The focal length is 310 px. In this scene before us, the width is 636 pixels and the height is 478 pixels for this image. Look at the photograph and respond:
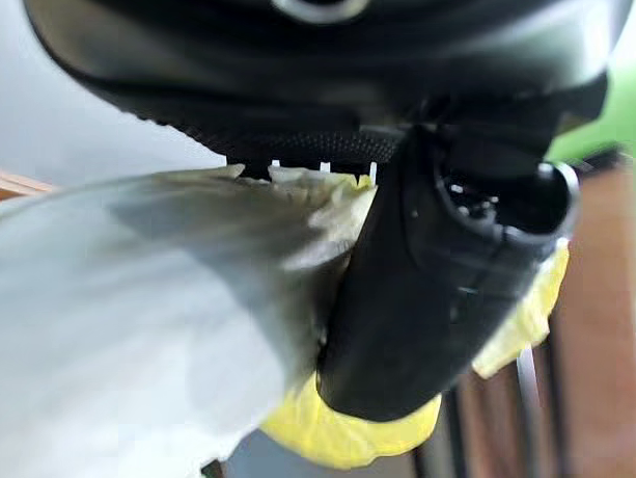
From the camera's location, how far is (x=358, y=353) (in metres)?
0.073

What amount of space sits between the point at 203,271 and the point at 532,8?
0.234 feet

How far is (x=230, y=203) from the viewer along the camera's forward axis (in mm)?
84

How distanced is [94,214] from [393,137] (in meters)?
0.064

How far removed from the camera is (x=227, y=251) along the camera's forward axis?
7.5 cm

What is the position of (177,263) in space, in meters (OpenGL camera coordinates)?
(-0.030, -0.005, -0.070)

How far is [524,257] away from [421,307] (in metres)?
0.019

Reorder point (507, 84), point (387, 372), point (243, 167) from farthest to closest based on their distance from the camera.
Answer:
point (243, 167) > point (387, 372) > point (507, 84)

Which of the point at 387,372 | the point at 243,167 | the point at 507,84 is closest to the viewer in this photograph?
the point at 507,84

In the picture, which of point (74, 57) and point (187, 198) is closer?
point (74, 57)

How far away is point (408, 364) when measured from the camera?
68 mm

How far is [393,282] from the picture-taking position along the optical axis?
6.0cm

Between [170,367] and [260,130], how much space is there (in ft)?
0.173

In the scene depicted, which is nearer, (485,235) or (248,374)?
(485,235)

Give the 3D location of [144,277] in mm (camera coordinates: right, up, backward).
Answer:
(-35, -8, -66)

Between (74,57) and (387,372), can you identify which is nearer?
(74,57)

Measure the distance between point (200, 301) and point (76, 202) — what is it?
0.106 feet

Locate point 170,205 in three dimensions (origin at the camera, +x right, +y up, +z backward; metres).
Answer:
(-0.034, 0.008, -0.076)

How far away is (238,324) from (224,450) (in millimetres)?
33

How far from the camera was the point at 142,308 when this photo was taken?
65 millimetres

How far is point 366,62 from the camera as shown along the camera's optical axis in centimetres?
4.5

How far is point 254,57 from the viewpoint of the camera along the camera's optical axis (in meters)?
0.047

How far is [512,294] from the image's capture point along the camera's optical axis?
2.12 inches
